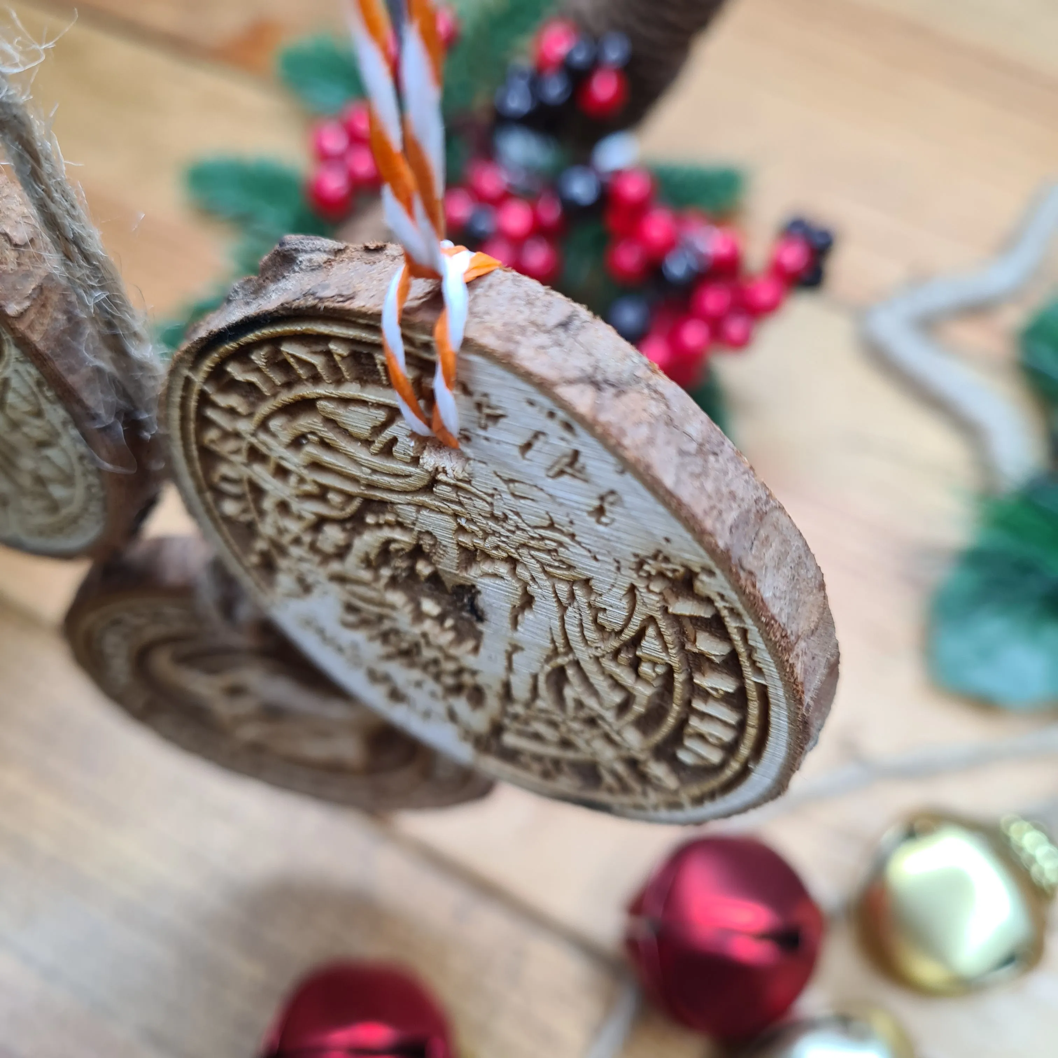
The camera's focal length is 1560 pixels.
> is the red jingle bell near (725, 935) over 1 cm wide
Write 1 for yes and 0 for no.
1
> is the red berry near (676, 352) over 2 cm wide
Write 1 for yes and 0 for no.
0
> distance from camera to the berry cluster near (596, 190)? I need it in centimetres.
I'd say 25.2 cm.
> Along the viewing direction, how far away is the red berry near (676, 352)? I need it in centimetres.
24.5 cm from the camera.
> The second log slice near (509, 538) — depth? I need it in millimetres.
Roughly 155 mm from the viewpoint.
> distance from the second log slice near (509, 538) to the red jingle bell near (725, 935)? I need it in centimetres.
Just about 7.9 cm.
